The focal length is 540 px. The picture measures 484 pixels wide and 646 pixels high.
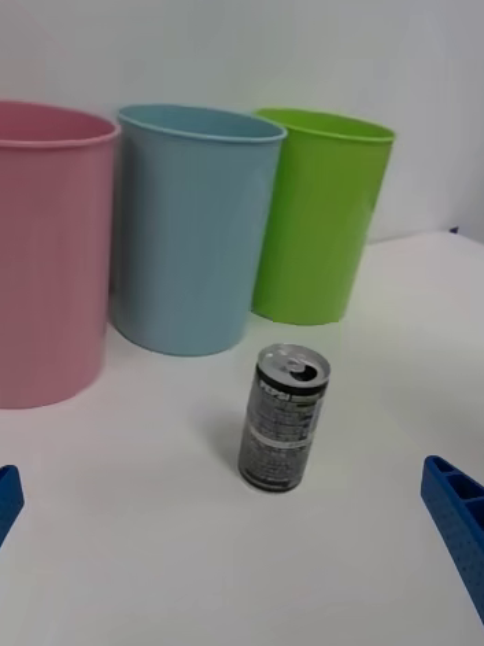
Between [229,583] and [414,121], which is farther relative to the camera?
[414,121]

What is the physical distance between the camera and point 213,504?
39.0 centimetres

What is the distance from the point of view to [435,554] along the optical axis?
37.1 centimetres

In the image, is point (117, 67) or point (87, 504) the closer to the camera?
point (87, 504)

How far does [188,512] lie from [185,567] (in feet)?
0.151

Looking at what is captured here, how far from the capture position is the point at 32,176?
1.173ft

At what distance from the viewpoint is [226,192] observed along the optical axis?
1.562 ft

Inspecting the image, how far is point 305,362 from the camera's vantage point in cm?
38.9

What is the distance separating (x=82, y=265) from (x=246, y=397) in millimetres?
195

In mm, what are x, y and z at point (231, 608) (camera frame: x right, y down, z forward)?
(-7, 170, 318)

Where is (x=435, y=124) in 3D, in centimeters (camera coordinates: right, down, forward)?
(31.2, -32.2, 87.8)

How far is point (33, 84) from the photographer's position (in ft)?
1.610

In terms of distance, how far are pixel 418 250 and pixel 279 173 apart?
18.26 inches

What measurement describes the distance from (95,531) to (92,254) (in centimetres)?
20.9

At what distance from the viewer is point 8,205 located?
1.189 feet

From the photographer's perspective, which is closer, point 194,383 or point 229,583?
point 229,583

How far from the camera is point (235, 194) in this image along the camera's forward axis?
1.576ft

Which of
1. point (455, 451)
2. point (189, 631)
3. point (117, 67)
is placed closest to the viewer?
point (189, 631)

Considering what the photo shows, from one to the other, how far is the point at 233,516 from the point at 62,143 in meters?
0.284

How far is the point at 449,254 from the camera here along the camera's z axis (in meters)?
0.947

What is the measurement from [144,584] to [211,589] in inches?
1.62

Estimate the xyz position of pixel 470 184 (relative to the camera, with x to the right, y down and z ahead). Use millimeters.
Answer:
(437, -265, 1040)

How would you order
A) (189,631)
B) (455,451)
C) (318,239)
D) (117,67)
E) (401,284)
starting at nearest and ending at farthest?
(189,631) → (455,451) → (117,67) → (318,239) → (401,284)
